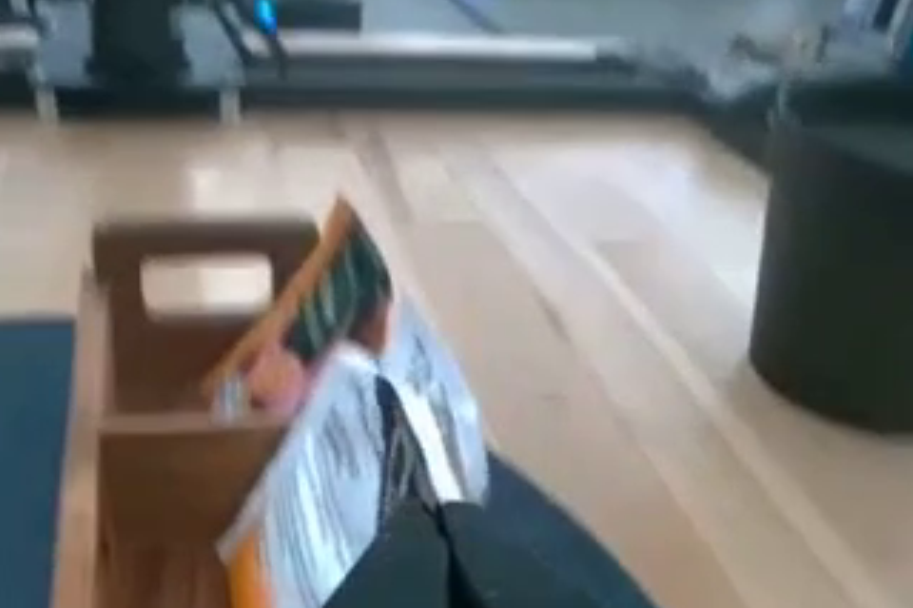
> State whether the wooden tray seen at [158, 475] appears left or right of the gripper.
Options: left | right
left
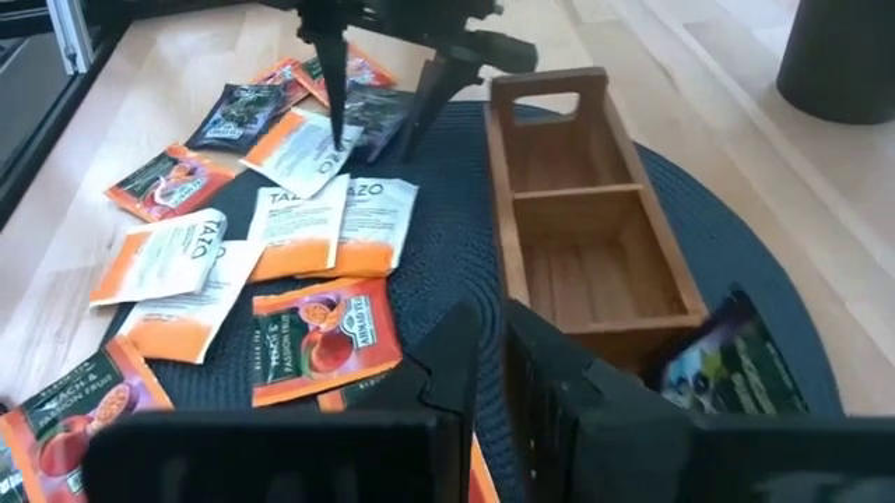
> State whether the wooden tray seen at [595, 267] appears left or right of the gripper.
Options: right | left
right
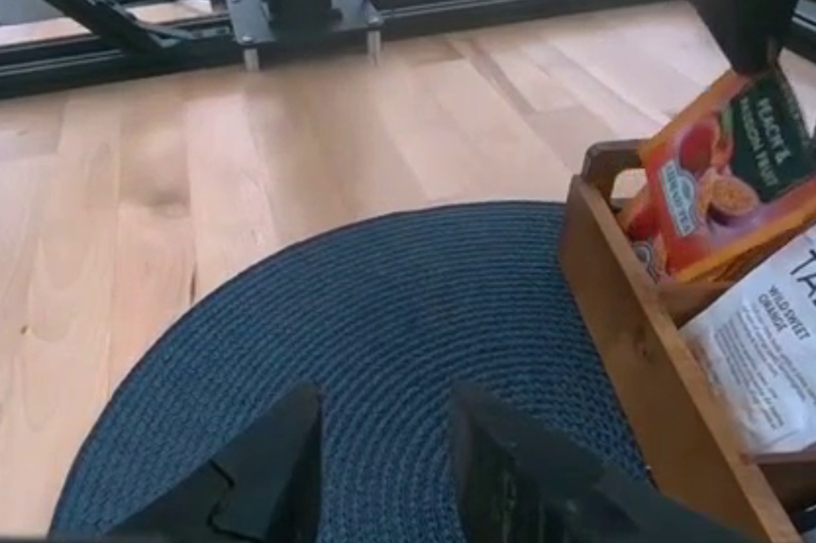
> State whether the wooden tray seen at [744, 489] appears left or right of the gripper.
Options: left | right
right
